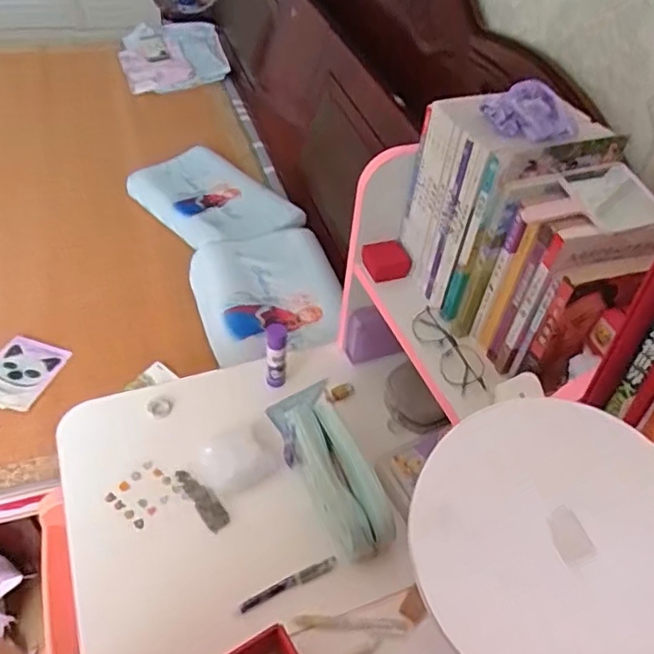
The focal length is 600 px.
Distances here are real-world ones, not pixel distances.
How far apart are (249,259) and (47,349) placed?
456 mm

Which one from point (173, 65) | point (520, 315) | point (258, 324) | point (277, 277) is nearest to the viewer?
point (520, 315)

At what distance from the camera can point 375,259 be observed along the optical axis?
0.839 metres

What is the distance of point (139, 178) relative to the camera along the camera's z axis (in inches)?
60.27

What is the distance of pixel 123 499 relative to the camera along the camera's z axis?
77.7cm

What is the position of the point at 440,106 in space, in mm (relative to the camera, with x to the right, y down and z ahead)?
(131, -255, 698)

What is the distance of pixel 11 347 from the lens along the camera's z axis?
3.765ft

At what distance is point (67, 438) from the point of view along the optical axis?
825 millimetres

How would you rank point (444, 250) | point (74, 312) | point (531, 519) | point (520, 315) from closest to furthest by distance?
point (531, 519)
point (520, 315)
point (444, 250)
point (74, 312)

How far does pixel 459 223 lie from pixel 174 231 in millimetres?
925

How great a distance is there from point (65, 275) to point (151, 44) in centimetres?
110.2

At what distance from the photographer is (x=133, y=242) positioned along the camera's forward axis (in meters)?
1.531

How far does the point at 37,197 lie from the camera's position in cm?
151.4

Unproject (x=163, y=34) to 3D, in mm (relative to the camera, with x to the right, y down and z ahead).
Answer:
(-580, -1041, 2150)

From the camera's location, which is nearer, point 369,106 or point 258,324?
point 258,324

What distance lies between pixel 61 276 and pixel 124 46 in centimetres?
115.6

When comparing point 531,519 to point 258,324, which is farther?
point 258,324

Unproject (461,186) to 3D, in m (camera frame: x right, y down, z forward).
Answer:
(0.155, -0.161, 0.696)

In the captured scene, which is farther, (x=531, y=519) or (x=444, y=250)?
(x=444, y=250)

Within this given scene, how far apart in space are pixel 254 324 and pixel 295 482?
454 millimetres

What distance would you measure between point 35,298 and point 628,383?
4.518 ft

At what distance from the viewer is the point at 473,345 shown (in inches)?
29.18

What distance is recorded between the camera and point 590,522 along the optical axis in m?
0.322
